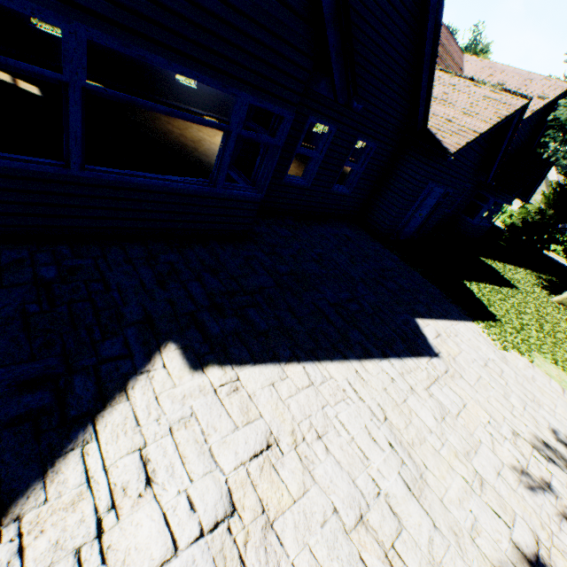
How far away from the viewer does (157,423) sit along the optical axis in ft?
8.93

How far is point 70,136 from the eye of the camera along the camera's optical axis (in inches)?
132

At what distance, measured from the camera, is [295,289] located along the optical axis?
5.47 meters

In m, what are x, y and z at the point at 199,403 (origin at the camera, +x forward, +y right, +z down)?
(3.03, -0.89, 1.28)

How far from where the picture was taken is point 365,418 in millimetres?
3752

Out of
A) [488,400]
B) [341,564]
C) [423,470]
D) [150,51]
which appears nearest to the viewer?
[341,564]

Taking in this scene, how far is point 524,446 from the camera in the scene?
4.59 m

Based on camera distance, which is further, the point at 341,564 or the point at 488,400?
the point at 488,400

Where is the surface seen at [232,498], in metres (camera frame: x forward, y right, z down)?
(2.50, -0.45, 1.89)

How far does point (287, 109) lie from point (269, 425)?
15.7ft

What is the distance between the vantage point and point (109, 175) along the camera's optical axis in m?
3.88

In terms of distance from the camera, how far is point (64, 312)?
10.5ft

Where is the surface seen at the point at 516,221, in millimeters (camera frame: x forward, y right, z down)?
(20125, 16509, -4434)

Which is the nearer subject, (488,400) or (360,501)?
(360,501)

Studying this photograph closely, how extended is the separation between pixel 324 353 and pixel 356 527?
6.87ft

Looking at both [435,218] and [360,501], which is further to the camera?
[435,218]

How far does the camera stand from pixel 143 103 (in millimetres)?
3566

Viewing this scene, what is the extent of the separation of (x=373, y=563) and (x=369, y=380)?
2138 millimetres

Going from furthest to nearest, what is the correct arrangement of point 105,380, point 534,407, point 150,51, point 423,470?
point 534,407
point 423,470
point 150,51
point 105,380

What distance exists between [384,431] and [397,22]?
8.11 meters

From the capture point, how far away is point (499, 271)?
44.8 ft

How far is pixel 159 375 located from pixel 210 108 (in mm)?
15519

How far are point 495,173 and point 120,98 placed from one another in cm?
1287
